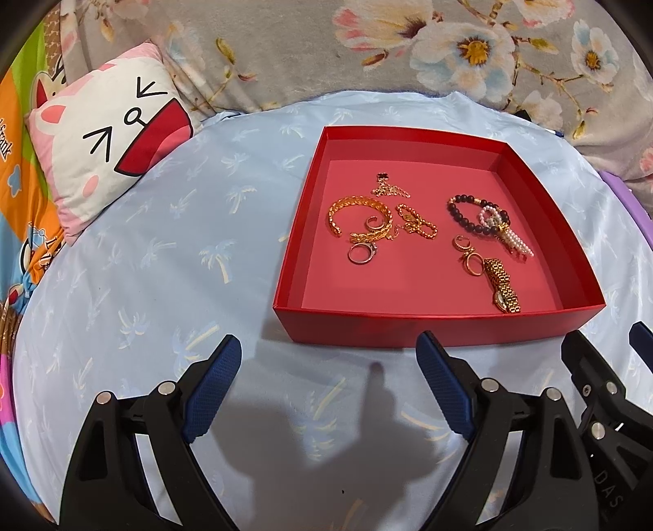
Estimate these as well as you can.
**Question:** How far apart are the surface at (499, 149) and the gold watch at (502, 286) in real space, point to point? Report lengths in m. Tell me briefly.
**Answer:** About 0.203 metres, straight-line.

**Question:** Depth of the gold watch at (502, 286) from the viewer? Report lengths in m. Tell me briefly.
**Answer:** Somewhere near 0.163 metres.

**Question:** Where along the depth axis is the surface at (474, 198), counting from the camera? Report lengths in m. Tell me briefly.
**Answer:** Its depth is about 0.230 metres.

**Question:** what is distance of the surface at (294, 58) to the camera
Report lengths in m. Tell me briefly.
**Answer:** I'd estimate 0.355 metres.

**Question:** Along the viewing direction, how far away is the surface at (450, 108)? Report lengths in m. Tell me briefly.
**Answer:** Roughly 0.349 metres from the viewpoint.

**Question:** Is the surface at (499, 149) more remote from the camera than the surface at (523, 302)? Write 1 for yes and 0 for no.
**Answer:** 1

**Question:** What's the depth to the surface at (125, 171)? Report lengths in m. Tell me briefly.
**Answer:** About 0.318 metres.

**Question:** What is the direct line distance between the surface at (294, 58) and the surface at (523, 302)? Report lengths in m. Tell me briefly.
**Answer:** Just about 0.516 metres.

